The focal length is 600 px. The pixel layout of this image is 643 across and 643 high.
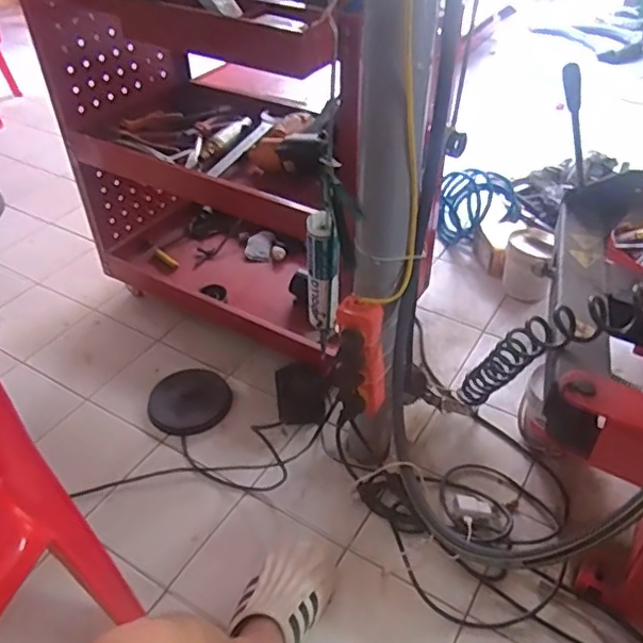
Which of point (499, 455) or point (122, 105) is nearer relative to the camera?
point (499, 455)

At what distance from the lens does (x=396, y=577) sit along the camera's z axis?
94.8 cm

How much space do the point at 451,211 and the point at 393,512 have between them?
3.278 ft

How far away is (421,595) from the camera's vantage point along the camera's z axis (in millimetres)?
920

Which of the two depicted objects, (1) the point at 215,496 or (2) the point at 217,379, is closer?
(1) the point at 215,496

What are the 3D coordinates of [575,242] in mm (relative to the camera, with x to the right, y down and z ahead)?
(442, -138, 1043)

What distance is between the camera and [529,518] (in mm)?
1009

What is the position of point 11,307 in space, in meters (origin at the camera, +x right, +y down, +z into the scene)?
(-0.802, -0.037, 1.575)

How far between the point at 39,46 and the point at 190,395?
0.76 meters

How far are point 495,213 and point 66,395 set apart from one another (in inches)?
50.32

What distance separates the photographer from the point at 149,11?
137.4 cm

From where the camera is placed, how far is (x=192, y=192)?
164.1 centimetres

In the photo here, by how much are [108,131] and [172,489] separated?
0.83 meters

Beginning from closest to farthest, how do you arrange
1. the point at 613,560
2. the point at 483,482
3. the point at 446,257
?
1. the point at 613,560
2. the point at 483,482
3. the point at 446,257

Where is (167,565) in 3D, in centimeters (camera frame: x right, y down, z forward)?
(-24.7, 39.2, 97.9)

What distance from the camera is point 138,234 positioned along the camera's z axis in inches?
61.26

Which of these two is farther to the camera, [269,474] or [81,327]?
[81,327]

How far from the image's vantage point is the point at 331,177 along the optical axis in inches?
34.16

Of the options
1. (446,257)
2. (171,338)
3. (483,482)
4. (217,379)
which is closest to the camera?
(483,482)

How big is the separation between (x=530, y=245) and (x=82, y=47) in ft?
3.65

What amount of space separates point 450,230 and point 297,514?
1.00 metres

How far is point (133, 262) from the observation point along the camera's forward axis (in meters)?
1.58

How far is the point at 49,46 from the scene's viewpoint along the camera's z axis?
47.82 inches
